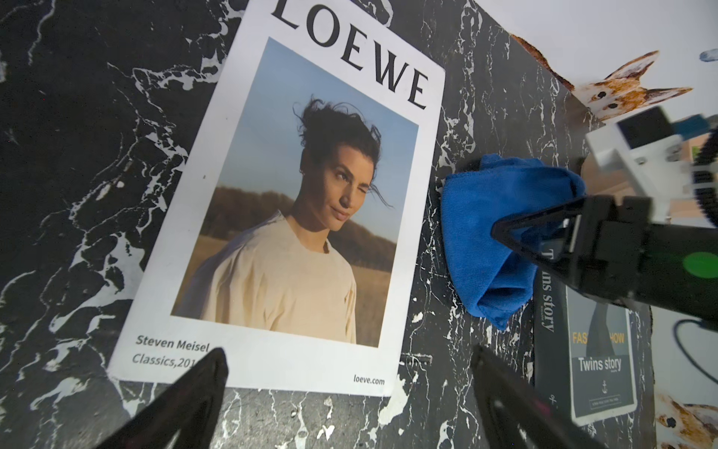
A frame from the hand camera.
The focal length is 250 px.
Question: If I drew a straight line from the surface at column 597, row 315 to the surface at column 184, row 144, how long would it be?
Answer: 19.9 in.

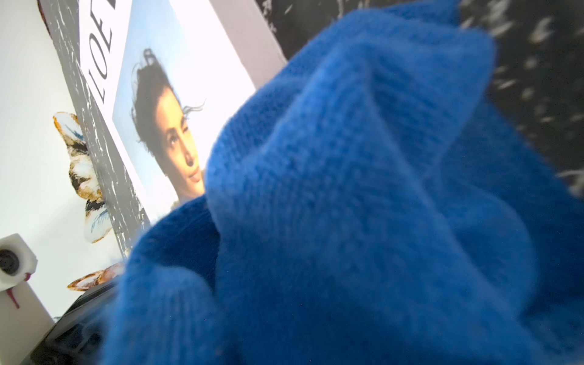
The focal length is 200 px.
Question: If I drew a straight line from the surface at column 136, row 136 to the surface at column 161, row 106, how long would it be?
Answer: 2.8 in.

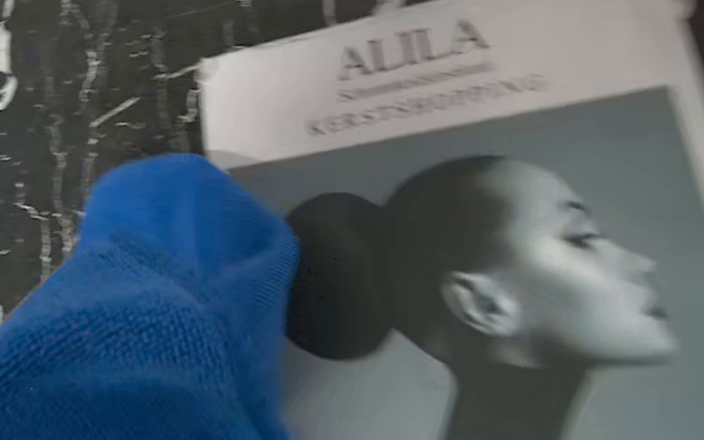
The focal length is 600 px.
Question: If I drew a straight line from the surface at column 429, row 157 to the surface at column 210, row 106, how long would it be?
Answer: 3.6 in.

